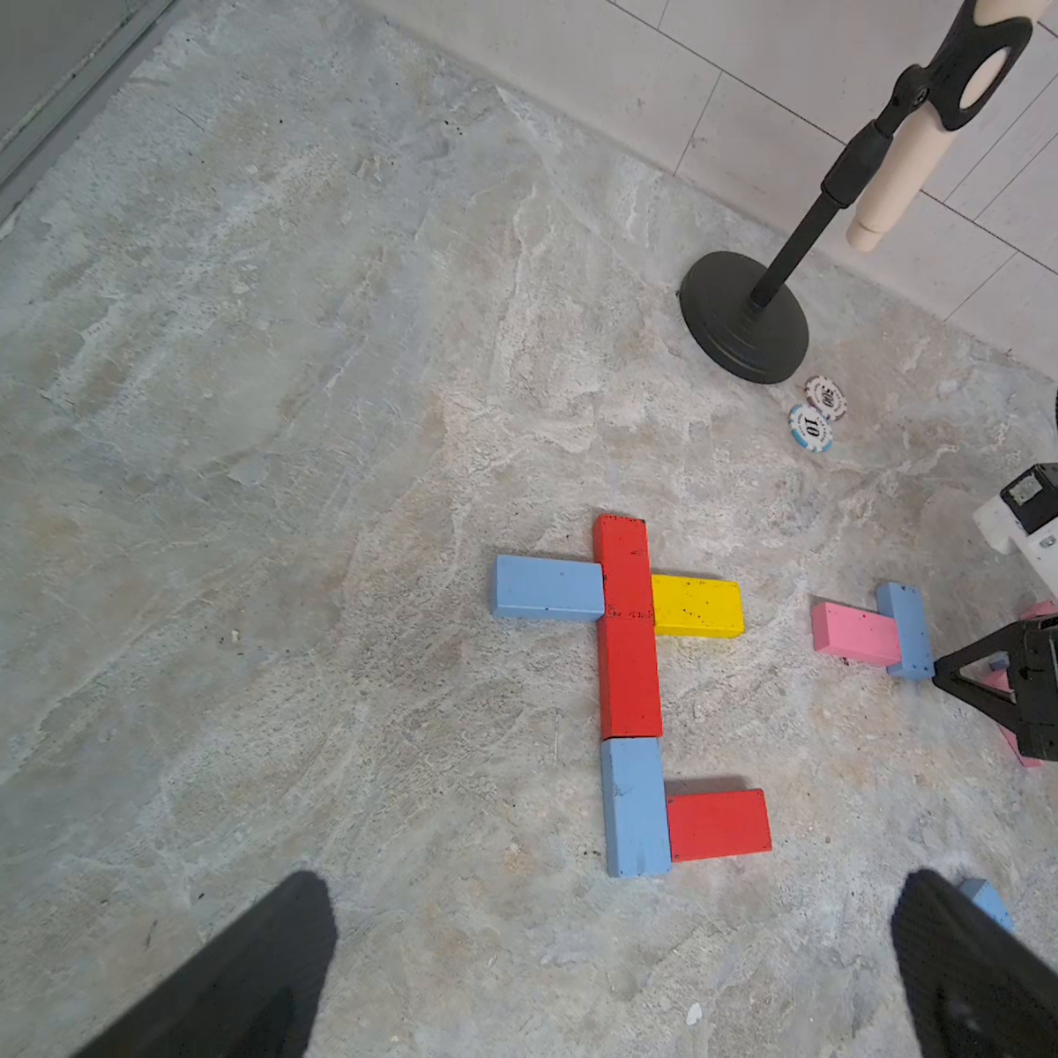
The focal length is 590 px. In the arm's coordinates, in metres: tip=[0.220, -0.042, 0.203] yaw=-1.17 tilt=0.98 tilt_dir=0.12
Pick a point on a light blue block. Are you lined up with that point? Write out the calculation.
Light blue block: at (637, 817)
Where the gripper would land if lowered vertically: (446, 870)
Error right in the picture ≈ 0.087 m
Error up in the picture ≈ 0.021 m
Picture right, in the arm's axes = (cos(yaw), sin(yaw)) = (cos(-1.17), sin(-1.17)) = (0.390, -0.921)
Picture up, in the arm's axes = (-sin(yaw), cos(yaw)) = (0.921, 0.390)
Move = error right * picture right + error up * picture up = 0.087 * (0.390, -0.921) + 0.021 * (0.921, 0.390) = (0.053, -0.072) m
Target = tip + move = (0.220, -0.042) + (0.053, -0.072) = (0.273, -0.114) m
Length of the move = sqrt(0.053^2 + (-0.072)^2) = 0.089 m
Lined up (within 0.02 m)? 0.089 >= 0.02, so no
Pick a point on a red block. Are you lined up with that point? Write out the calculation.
Red block: at (719, 824)
Where the gripper would land if lowered vertically: (446, 870)
Error right in the picture ≈ 0.134 m
Error up in the picture ≈ 0.018 m
Picture right, in the arm's axes = (cos(yaw), sin(yaw)) = (cos(-1.17), sin(-1.17)) = (0.390, -0.921)
Picture up, in the arm's axes = (-sin(yaw), cos(yaw)) = (0.921, 0.390)
Move = error right * picture right + error up * picture up = 0.134 * (0.390, -0.921) + 0.018 * (0.921, 0.390) = (0.069, -0.116) m
Target = tip + move = (0.220, -0.042) + (0.069, -0.116) = (0.289, -0.158) m
Length of the move = sqrt(0.069^2 + (-0.116)^2) = 0.135 m
Lined up (within 0.02 m)? 0.135 >= 0.02, so no
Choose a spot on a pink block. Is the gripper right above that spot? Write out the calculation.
Pink block: at (854, 633)
Where the gripper would land if lowered vertically: (446, 870)
Error right in the picture ≈ 0.242 m
Error up in the picture ≈ 0.127 m
Picture right, in the arm's axes = (cos(yaw), sin(yaw)) = (cos(-1.17), sin(-1.17)) = (0.390, -0.921)
Picture up, in the arm's axes = (-sin(yaw), cos(yaw)) = (0.921, 0.390)
Move = error right * picture right + error up * picture up = 0.242 * (0.390, -0.921) + 0.127 * (0.921, 0.390) = (0.211, -0.173) m
Target = tip + move = (0.220, -0.042) + (0.211, -0.173) = (0.431, -0.215) m
Length of the move = sqrt(0.211^2 + (-0.173)^2) = 0.273 m
Lined up (within 0.02 m)? 0.273 >= 0.02, so no
